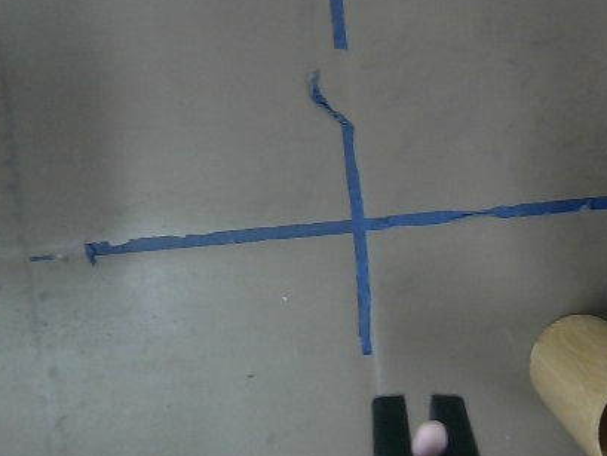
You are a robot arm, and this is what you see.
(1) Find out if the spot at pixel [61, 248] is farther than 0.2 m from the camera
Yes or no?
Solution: Yes.
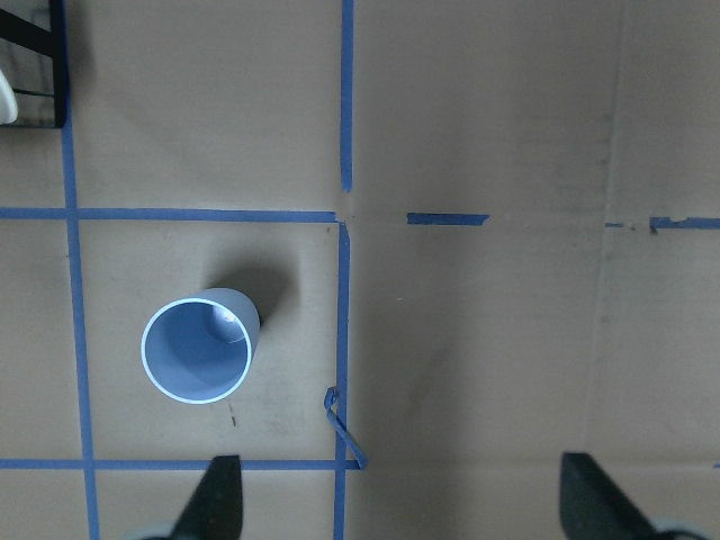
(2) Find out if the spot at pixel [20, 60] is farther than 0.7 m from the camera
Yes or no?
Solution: No.
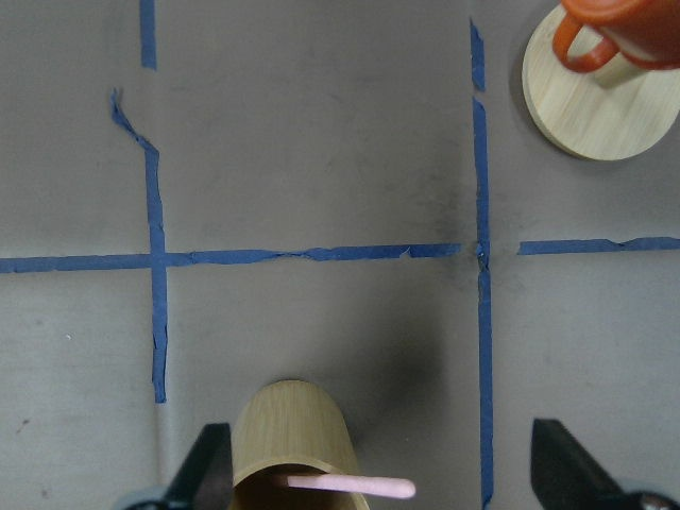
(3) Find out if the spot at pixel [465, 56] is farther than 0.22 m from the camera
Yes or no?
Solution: Yes.
